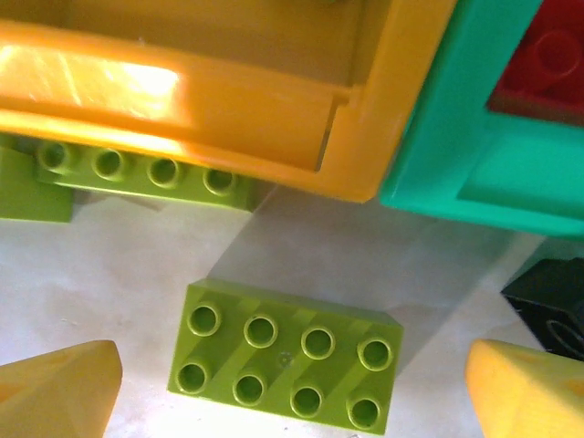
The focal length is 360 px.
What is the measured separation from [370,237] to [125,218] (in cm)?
8.4

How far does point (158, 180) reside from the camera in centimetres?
10.2

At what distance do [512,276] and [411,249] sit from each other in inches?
1.38

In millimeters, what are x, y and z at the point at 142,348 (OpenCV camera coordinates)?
(-51, 43, 122)

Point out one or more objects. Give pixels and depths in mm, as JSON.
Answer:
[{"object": "black brick", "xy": [552, 306], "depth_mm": 96}]

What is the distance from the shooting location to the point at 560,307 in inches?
3.66

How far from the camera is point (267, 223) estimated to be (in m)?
0.123

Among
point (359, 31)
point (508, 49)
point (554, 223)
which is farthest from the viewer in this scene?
point (359, 31)

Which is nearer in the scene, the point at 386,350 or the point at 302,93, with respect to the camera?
the point at 302,93

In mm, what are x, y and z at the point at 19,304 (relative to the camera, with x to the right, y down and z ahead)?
(-95, 28, 123)

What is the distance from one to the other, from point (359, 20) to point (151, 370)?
13.6cm

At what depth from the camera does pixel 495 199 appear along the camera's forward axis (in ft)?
0.279

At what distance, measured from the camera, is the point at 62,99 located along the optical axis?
86 mm

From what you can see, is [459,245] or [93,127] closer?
[93,127]

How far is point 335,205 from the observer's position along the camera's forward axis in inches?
4.84

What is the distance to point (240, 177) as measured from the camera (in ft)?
0.338

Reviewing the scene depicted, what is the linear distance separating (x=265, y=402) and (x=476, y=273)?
8.0 centimetres

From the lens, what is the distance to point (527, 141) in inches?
2.97
